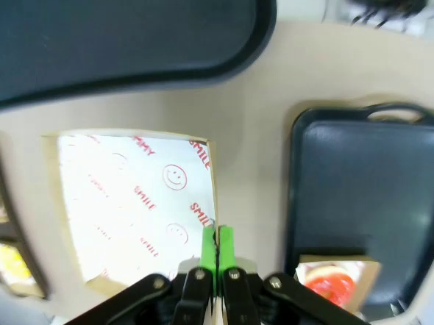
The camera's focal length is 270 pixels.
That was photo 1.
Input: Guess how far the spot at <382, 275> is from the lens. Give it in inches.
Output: 14.7
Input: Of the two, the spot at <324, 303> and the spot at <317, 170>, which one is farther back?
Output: spot at <317, 170>
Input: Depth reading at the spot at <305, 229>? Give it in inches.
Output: 13.8
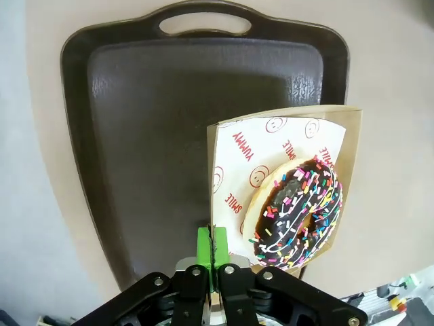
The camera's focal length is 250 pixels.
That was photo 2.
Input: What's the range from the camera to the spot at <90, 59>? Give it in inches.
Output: 8.5
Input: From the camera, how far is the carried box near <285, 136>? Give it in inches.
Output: 5.7
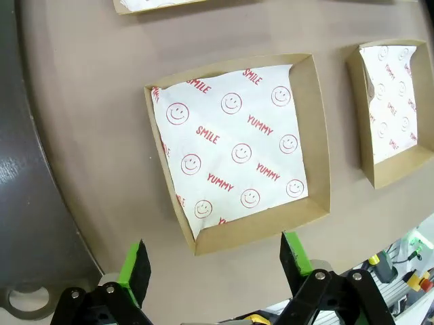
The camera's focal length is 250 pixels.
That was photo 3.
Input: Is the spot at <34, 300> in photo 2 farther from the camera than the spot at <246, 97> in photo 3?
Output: Yes
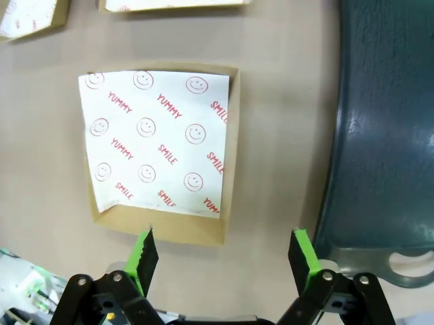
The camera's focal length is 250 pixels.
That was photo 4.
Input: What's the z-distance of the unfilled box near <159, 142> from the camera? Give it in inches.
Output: 8.5
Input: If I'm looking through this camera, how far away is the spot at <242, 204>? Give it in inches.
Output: 8.8
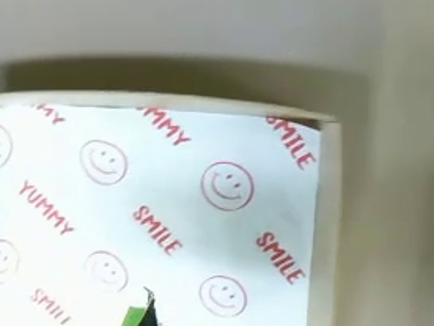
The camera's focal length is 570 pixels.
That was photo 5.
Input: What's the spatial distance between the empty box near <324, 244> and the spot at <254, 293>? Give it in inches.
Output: 1.4
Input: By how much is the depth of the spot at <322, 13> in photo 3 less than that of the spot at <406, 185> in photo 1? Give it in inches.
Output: 4.9
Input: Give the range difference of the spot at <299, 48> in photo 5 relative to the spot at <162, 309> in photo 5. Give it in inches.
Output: -1.6
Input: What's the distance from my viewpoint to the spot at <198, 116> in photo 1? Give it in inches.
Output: 12.7
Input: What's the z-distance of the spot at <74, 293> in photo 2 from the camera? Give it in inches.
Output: 66.9
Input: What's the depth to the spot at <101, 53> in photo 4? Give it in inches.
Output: 8.0
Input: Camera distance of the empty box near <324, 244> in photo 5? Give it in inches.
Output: 7.1
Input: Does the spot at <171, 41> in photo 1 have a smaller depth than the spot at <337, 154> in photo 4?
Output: No
